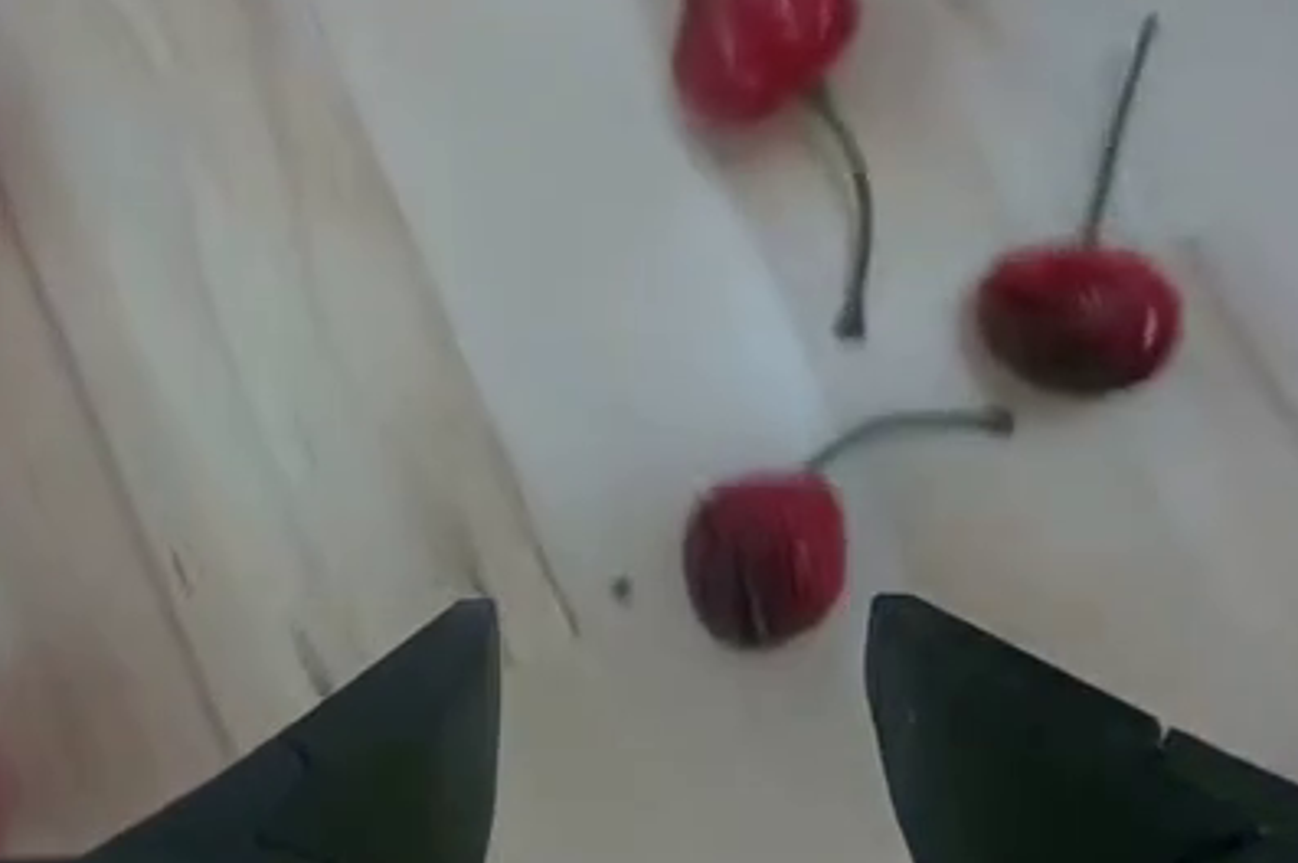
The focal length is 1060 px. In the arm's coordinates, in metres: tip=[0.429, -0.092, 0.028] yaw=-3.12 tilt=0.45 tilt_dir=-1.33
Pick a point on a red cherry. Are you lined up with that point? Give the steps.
Red cherry: at (766, 518)
Where the gripper would land: (691, 615)
Gap right in the picture ≈ 0.009 m
Gap up in the picture ≈ 0.013 m
Picture right, in the arm's axes = (cos(yaw), sin(yaw)) = (cos(-3.12), sin(-3.12)) = (-1.000, -0.022)
Picture up, in the arm's axes = (-sin(yaw), cos(yaw)) = (0.022, -1.000)
Move = gap right * picture right + gap up * picture up = 0.009 * (-1.000, -0.022) + 0.013 * (0.022, -1.000) = (-0.009, -0.013) m
New position = tip + move = (0.429, -0.092) + (-0.009, -0.013) = (0.420, -0.105) m
Distance to move = sqrt((-0.009)^2 + (-0.013)^2) = 0.016 m
Lined up (within 0.02 m)? 0.016 < 0.02, so yes
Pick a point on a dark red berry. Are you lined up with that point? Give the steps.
Dark red berry: at (1080, 305)
Where the gripper would land: (691, 615)
Gap right in the picture ≈ 0.049 m
Gap up in the picture ≈ 0.039 m
Picture right, in the arm's axes = (cos(yaw), sin(yaw)) = (cos(-3.12), sin(-3.12)) = (-1.000, -0.022)
Picture up, in the arm's axes = (-sin(yaw), cos(yaw)) = (0.022, -1.000)
Move = gap right * picture right + gap up * picture up = 0.049 * (-1.000, -0.022) + 0.039 * (0.022, -1.000) = (-0.048, -0.040) m
New position = tip + move = (0.429, -0.092) + (-0.048, -0.040) = (0.381, -0.132) m
Distance to move = sqrt((-0.048)^2 + (-0.040)^2) = 0.062 m
Lined up (within 0.02 m)? 0.062 >= 0.02, so no
